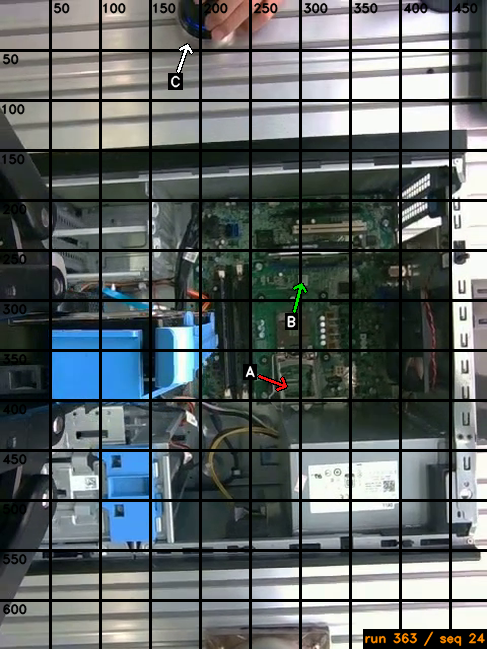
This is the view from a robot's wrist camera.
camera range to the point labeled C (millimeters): 501
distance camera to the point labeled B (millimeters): 486
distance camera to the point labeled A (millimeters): 488
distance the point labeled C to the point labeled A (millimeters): 444
